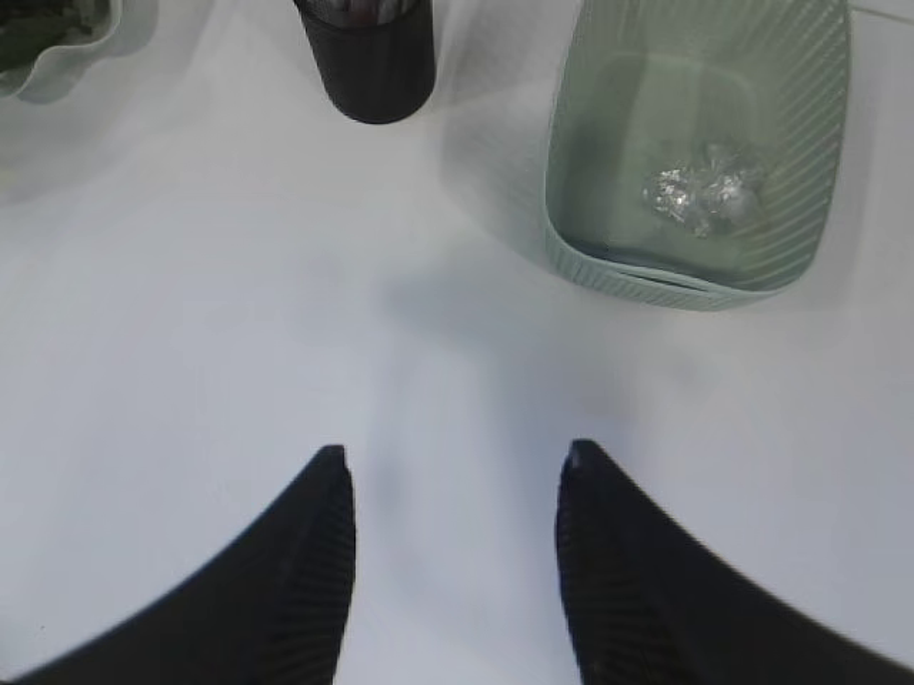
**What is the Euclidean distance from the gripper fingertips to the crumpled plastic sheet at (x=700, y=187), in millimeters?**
The crumpled plastic sheet at (x=700, y=187) is 389mm away.

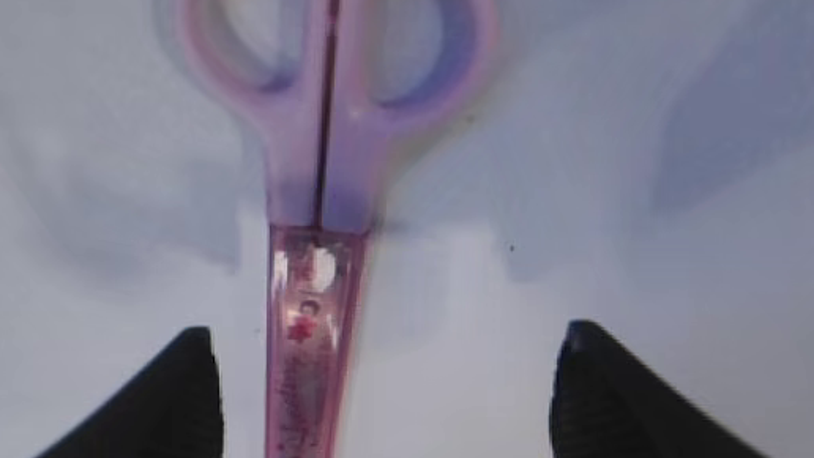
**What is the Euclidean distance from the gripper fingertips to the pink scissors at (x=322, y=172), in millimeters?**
The pink scissors at (x=322, y=172) is 35mm away.

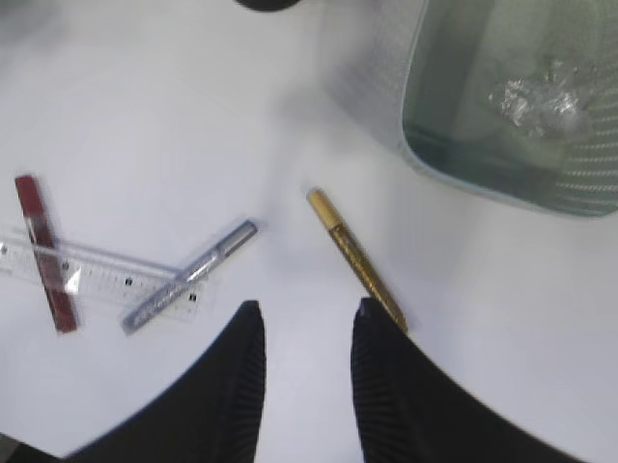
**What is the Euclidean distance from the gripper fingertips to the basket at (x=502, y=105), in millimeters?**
The basket at (x=502, y=105) is 303mm away.

